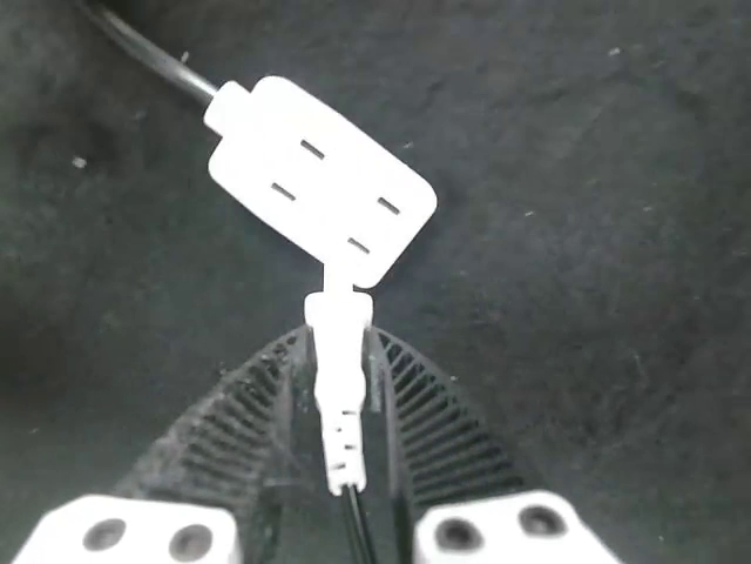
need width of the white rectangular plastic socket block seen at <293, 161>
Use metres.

0.032 metres

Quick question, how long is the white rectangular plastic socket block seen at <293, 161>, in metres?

0.058 metres

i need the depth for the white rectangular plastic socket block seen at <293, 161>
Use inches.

5.1 inches

